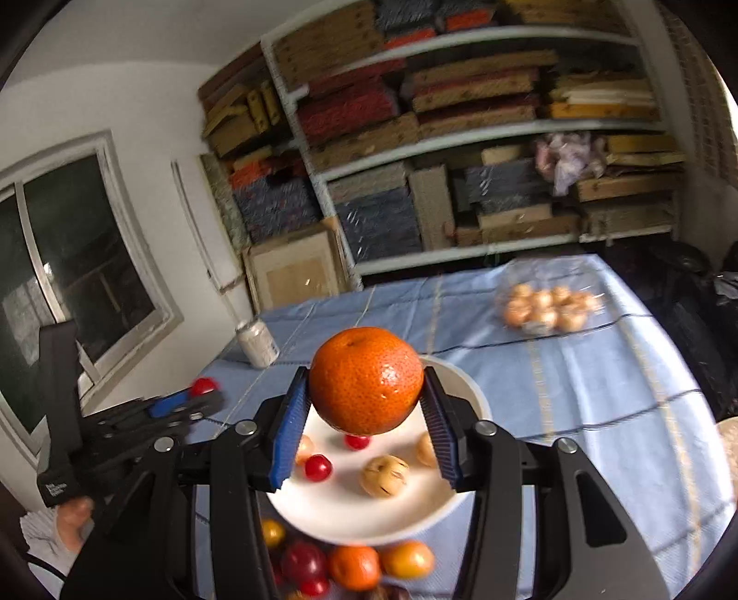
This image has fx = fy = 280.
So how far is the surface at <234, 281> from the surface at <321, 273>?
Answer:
0.597 m.
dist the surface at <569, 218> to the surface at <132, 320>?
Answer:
2.176 m.
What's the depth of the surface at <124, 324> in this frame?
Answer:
1.050 m.
